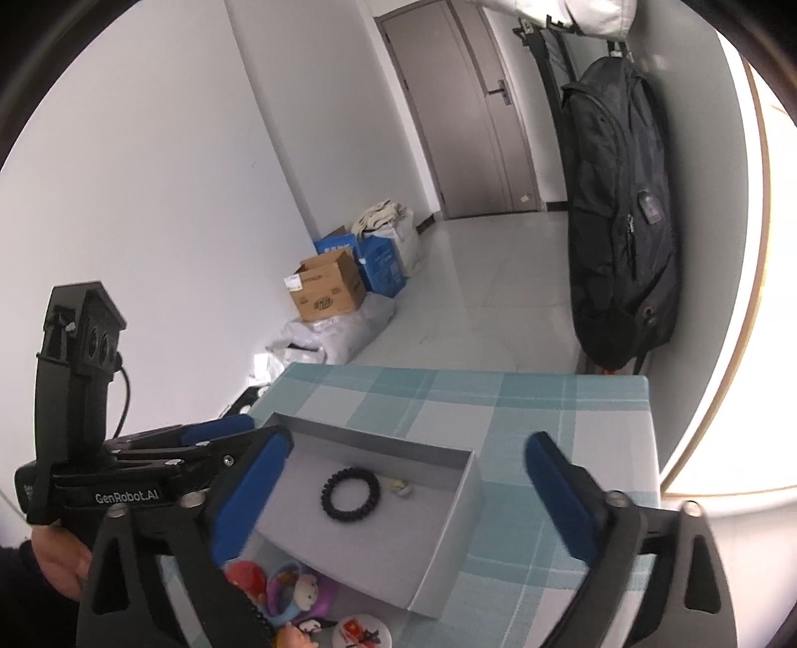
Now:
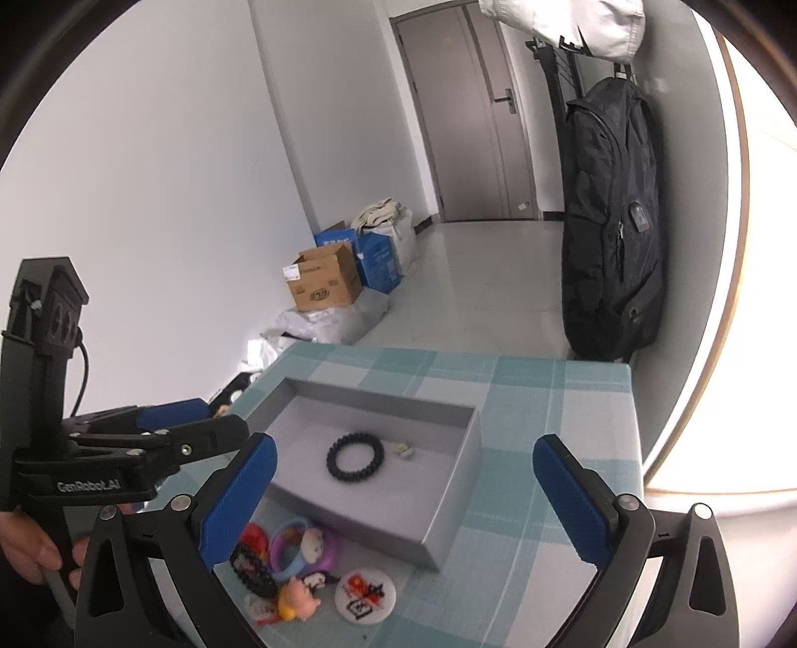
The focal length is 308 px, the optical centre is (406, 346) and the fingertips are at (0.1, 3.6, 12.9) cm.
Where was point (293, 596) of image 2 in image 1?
[289, 642]
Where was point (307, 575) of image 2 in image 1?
[302, 622]
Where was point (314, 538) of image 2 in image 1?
[307, 584]
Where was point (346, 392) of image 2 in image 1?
[337, 430]
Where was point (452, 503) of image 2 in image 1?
[451, 546]
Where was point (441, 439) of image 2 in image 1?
[439, 478]
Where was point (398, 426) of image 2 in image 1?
[394, 464]
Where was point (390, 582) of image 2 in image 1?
[386, 630]
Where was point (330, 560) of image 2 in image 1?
[325, 606]
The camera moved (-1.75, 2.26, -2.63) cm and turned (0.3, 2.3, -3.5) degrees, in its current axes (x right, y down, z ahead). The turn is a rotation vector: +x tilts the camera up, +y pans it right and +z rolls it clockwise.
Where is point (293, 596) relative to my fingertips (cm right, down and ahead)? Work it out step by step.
Match in image 1: (289, 642)
Lens distortion: too large to triangulate
Depth: about 13.2 cm
Right of the camera: about -6.9 cm
Down from the camera: about 15.3 cm
From the fingertips = (right, down, depth) - fingertips = (-6.9, 15.3, 13.2) - (0.1, 3.6, 12.9) = (-7.0, 11.7, 0.3) cm
Is that point where the fingertips would close? no
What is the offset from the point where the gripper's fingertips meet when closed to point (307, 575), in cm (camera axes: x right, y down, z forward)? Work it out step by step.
Match in image 1: (302, 622)
Lens distortion: too large to triangulate
Depth: about 14.8 cm
Right of the camera: about -6.3 cm
Down from the camera: about 14.6 cm
From the fingertips = (right, down, depth) - fingertips = (-6.3, 14.6, 14.8) - (0.1, 3.6, 12.9) = (-6.4, 11.0, 1.9) cm
Is that point where the fingertips would close? no
